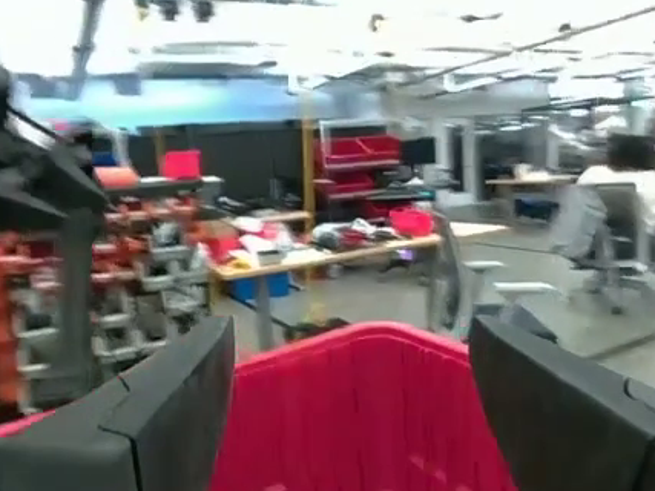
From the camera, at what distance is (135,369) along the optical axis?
7.5 cm

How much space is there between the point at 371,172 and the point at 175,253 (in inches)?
115.22

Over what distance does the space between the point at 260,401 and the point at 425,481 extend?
0.718 feet

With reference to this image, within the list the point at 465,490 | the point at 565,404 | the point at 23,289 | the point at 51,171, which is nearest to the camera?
the point at 565,404

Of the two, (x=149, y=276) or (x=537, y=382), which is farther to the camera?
(x=149, y=276)

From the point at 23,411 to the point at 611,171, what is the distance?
346.3 cm

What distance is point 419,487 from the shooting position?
0.551 m

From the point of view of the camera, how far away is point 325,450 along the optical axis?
50.9cm

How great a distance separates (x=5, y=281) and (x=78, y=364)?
5.668ft

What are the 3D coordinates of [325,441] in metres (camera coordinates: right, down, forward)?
(-0.002, 0.201, 0.509)

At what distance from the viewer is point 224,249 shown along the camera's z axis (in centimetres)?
250.9

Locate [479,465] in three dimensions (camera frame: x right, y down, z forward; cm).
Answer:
(14.9, 21.7, 49.3)

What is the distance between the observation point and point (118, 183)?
1.969m

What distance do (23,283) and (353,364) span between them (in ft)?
6.274

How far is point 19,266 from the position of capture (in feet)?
6.346

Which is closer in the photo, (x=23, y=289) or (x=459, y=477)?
(x=459, y=477)

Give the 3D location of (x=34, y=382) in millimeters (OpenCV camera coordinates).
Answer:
(-1187, 557, 1935)

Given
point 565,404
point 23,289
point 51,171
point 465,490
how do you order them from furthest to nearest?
point 23,289 → point 465,490 → point 51,171 → point 565,404

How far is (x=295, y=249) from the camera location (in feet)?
8.216

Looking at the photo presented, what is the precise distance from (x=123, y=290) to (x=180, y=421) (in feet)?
7.058

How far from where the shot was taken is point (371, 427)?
0.536 metres

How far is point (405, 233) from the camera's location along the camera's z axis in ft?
9.278
